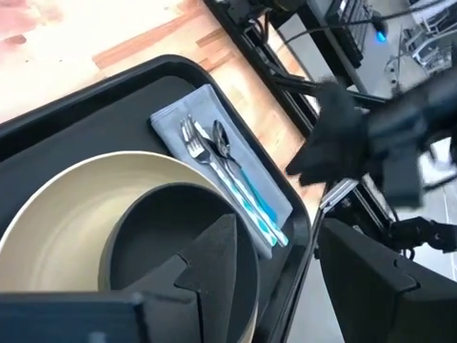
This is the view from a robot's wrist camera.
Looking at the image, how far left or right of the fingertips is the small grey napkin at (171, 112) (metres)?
0.114 metres to the left
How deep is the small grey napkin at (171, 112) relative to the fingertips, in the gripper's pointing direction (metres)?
0.310 metres
